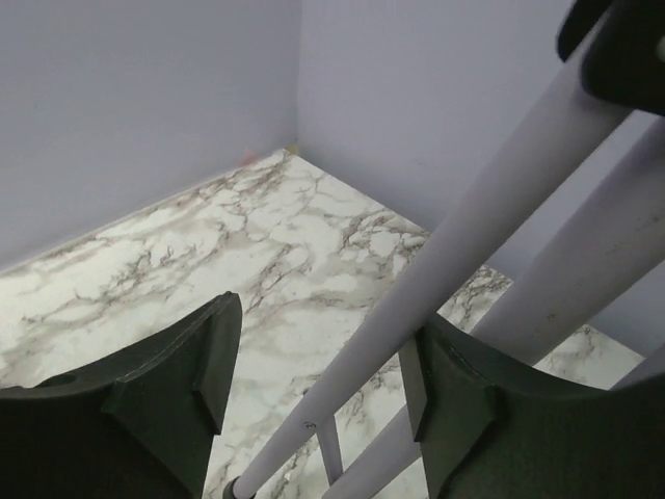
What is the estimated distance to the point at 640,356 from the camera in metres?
0.476

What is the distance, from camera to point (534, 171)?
8.7 centimetres

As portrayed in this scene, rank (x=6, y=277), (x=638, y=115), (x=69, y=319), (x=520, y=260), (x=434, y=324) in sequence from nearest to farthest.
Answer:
(x=434, y=324) < (x=638, y=115) < (x=69, y=319) < (x=6, y=277) < (x=520, y=260)

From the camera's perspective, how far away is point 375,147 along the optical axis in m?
0.645

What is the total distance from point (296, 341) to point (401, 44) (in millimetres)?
404

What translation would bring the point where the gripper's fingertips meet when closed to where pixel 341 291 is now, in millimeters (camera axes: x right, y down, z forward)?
(13, 27, 353)

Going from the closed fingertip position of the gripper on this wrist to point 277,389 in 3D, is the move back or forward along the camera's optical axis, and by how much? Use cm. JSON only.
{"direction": "forward", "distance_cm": 25.1}

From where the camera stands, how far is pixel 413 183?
2.062ft

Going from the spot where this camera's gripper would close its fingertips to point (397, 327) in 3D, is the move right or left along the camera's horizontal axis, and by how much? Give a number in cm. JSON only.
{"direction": "right", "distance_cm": 2.5}

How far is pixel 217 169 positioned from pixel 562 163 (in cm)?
62.7

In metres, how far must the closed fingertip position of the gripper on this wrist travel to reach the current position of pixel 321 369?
0.290

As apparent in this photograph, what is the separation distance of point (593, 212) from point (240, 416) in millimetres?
358

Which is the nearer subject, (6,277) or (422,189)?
(6,277)

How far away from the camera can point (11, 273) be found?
0.470m

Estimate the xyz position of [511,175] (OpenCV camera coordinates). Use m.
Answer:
(0.039, -0.018, 0.090)

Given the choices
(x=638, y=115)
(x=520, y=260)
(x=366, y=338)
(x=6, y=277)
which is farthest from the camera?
(x=520, y=260)

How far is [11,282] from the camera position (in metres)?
0.461

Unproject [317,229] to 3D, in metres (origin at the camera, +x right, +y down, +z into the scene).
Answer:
(-0.026, -0.036, 0.582)

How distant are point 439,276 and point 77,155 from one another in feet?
1.690

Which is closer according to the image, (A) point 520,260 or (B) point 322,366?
(B) point 322,366

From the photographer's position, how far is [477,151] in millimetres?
532

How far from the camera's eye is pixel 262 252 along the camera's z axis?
0.539 meters

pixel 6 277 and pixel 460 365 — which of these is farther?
pixel 6 277

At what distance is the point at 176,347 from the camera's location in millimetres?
94

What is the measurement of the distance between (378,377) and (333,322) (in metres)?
0.082

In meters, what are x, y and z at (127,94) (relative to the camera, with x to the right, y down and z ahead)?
(-0.252, -0.194, 0.487)

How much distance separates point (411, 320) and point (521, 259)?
1.623ft
